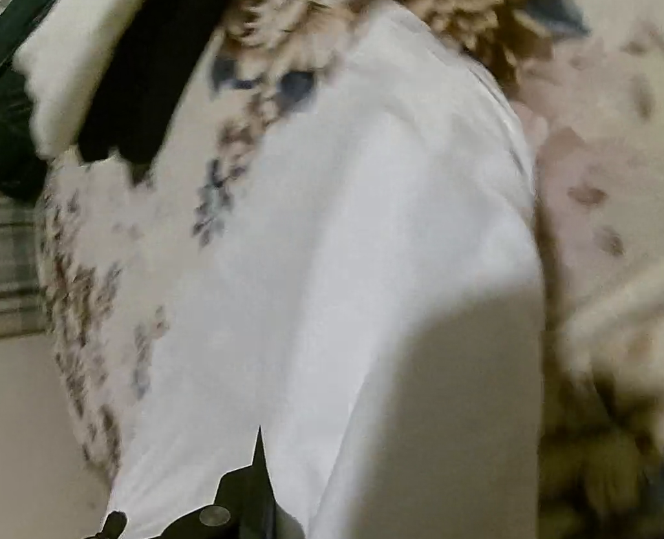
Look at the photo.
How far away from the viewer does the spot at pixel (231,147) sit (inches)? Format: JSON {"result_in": 14.8}
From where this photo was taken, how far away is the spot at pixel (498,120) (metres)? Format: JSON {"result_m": 0.155}
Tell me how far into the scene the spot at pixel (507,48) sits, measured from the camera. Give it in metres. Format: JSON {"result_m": 0.198}
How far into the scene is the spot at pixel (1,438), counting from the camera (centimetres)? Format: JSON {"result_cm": 111.8}
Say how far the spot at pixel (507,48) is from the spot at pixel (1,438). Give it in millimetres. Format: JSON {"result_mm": 1909}
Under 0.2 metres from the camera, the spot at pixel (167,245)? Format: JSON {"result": false}
